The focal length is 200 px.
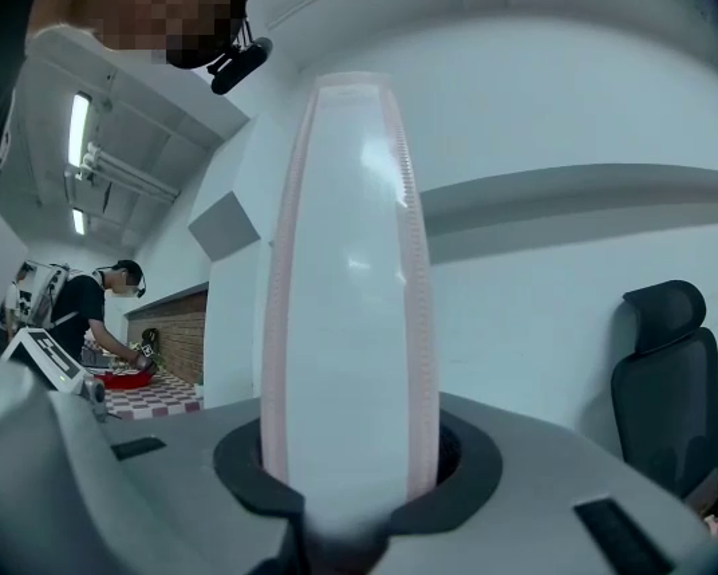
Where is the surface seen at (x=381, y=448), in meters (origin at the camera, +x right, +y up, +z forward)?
(0.007, -0.053, 0.056)

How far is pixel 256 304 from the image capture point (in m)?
0.64

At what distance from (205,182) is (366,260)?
1.17m

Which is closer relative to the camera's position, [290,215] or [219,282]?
[290,215]

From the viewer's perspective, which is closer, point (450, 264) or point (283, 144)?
point (450, 264)

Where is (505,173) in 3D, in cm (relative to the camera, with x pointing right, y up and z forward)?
(36.6, 28.3, 39.8)

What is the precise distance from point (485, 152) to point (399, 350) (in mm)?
623

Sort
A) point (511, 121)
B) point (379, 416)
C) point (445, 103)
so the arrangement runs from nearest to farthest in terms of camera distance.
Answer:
point (379, 416), point (511, 121), point (445, 103)

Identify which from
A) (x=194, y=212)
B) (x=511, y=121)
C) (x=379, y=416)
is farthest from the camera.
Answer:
(x=194, y=212)

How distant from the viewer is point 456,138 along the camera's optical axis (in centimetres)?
47.4

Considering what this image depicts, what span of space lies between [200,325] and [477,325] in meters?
1.59

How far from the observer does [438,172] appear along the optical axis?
47.8 centimetres

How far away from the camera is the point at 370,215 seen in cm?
7.3

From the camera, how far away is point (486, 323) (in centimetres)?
50.1

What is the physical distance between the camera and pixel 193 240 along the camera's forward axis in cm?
121.4

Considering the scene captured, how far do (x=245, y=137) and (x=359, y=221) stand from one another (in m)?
1.03

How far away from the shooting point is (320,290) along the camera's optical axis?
0.07 m

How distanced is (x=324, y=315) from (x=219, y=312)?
2.898 ft

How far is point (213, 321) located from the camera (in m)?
0.75

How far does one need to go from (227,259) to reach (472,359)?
990 mm

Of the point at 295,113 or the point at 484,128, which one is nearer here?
the point at 484,128

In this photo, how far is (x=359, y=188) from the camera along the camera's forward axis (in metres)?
0.07

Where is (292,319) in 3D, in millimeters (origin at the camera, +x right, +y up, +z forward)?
(-22, -11, 66)
